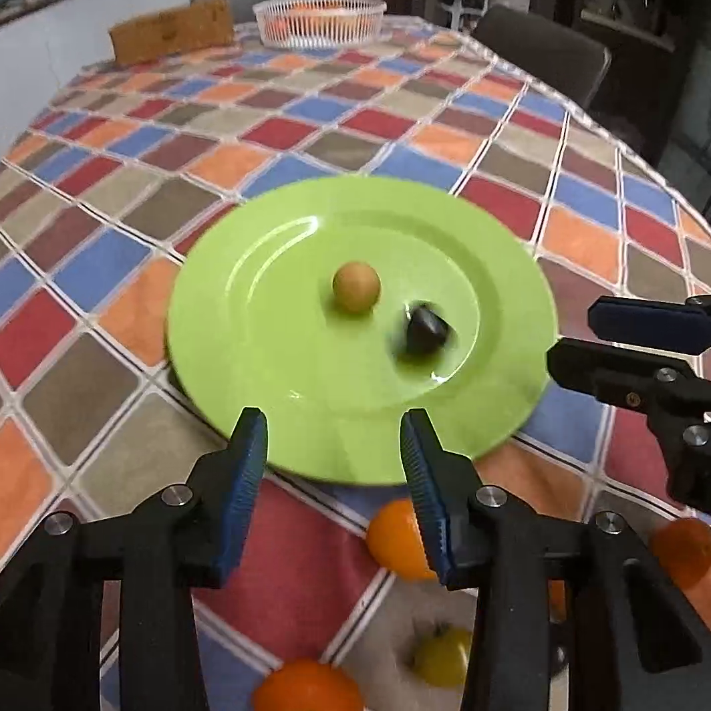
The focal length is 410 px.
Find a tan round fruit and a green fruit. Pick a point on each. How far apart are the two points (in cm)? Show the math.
Tan round fruit: at (356, 287), depth ≈ 22.0 cm
Green fruit: at (441, 656), depth ≈ 10.8 cm
Gap across the image ≈ 14.3 cm
Depth gap = 22.0 - 10.8 = 11.2 cm
Distance = √(gap across the image² + depth gap²) = √(14.3² + 11.2²) = 18.2 cm
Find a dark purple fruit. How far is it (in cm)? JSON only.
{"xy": [426, 329], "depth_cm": 20.2}
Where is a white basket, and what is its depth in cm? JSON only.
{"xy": [318, 17], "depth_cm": 60.1}
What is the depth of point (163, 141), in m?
0.395
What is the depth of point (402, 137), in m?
0.382
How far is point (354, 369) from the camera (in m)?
0.210
